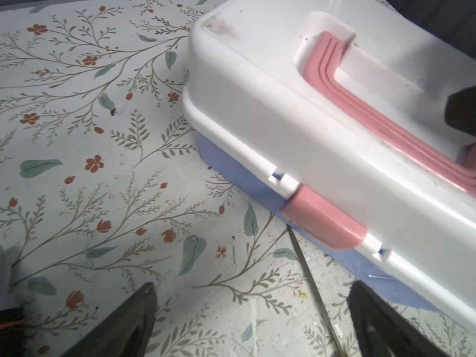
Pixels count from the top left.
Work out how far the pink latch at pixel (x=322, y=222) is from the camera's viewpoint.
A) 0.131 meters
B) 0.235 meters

A

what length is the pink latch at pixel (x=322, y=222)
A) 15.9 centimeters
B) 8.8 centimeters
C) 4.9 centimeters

C

